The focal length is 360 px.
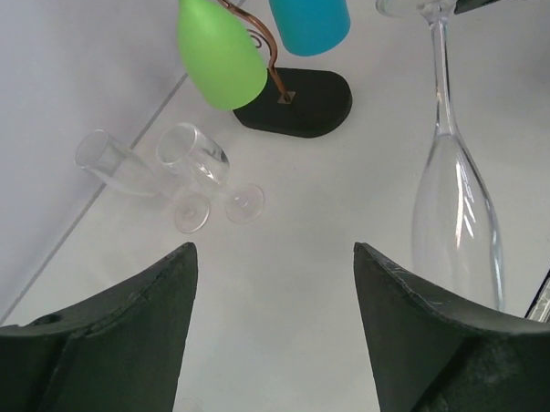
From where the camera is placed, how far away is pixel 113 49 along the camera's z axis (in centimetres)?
65.8

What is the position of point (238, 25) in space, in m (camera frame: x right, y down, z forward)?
(-0.037, -0.183, 0.357)

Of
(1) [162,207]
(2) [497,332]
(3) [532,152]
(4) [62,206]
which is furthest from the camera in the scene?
(4) [62,206]

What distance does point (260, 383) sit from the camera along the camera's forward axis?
1.470 ft

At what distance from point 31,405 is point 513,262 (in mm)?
453

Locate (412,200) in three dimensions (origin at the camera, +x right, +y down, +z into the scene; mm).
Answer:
(181, -7, 462)

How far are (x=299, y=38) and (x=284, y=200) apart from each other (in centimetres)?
23.7

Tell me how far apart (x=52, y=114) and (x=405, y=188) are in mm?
605

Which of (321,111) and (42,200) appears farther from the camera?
(42,200)

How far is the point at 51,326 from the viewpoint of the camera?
66 mm

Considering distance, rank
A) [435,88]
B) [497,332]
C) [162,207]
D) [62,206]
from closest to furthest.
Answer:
[497,332] → [435,88] → [162,207] → [62,206]

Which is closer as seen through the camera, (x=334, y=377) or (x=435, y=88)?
(x=334, y=377)

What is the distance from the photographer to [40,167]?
649 mm

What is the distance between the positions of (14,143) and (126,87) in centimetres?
22.3

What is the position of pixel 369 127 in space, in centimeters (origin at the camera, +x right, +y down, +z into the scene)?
(14.3, -11.9, 53.1)

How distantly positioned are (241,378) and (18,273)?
53.0 centimetres

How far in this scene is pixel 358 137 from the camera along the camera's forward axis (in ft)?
1.75

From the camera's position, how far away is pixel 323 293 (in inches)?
18.16

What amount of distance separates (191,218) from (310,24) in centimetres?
36.1

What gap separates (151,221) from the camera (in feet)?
2.08

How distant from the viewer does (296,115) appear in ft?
1.90

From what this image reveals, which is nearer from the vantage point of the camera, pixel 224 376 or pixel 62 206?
pixel 224 376

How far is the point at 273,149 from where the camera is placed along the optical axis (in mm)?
589
